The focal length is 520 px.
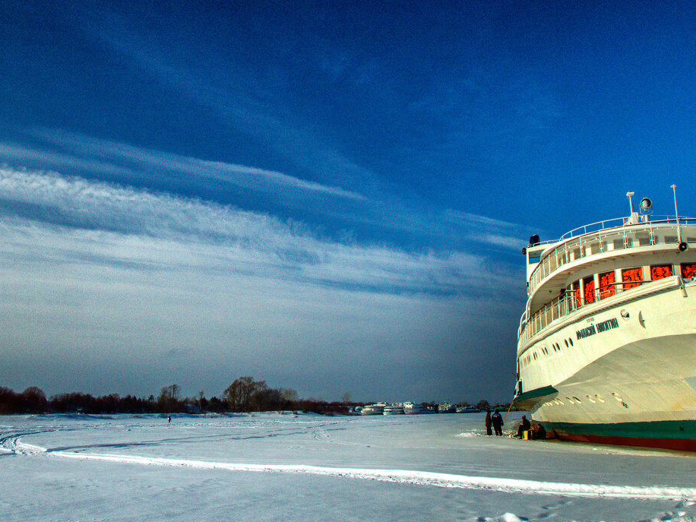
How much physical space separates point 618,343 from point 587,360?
1.59 meters

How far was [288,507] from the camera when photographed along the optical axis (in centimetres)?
774

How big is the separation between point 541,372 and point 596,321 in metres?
5.82

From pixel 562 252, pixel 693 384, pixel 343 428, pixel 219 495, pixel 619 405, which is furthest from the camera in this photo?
pixel 343 428

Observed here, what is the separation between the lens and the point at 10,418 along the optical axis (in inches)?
2257

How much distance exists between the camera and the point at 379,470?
38.4 feet

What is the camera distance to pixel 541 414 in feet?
79.5

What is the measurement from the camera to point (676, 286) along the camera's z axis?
13.5m

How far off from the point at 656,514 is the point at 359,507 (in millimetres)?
4102

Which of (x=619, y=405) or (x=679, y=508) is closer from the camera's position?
(x=679, y=508)

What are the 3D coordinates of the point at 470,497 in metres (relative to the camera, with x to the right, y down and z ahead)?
(2.01, 3.86, 8.37)

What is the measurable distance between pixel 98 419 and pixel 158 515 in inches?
2394

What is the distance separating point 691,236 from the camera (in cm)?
1850

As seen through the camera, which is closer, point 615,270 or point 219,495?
point 219,495

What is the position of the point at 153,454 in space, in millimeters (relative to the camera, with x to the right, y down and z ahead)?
(-6309, 6295, 17033)

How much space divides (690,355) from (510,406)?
48.6ft

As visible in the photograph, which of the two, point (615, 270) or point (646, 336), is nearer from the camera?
point (646, 336)

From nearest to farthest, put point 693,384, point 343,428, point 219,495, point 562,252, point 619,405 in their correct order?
point 219,495, point 693,384, point 619,405, point 562,252, point 343,428

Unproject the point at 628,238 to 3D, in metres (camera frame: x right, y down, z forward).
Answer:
(10.51, -0.85, 18.91)

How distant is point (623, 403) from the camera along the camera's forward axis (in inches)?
639

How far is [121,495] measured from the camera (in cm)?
908

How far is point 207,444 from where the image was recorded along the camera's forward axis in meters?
22.2

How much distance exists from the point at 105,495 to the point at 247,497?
2.52 metres
